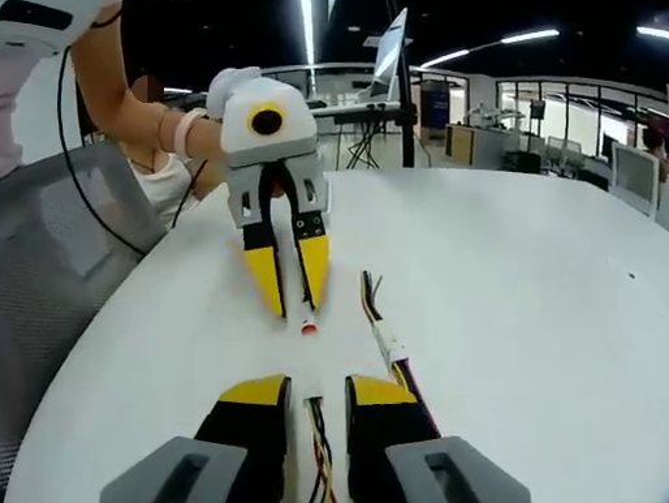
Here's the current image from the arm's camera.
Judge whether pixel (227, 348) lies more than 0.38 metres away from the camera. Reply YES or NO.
NO
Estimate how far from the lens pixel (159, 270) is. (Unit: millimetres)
Pixel (159, 270) sits about 255 millimetres away.
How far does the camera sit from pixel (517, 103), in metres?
Estimated at 4.605 metres.
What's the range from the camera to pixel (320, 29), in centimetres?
Maybe 395.7 centimetres.
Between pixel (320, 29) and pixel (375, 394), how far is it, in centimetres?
It comes to 576.3 centimetres.
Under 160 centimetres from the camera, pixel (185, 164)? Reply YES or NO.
YES
